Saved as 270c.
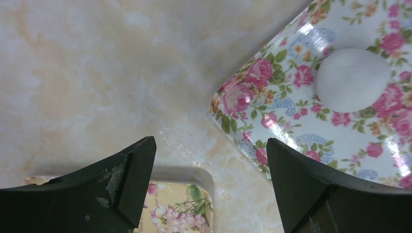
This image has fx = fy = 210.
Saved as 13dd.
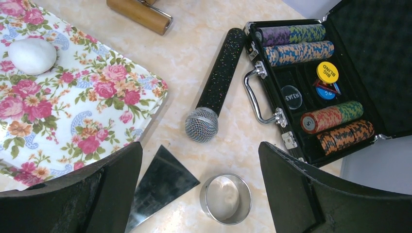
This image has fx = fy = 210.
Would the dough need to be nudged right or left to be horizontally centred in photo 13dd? Right
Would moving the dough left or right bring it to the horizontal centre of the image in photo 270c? Left
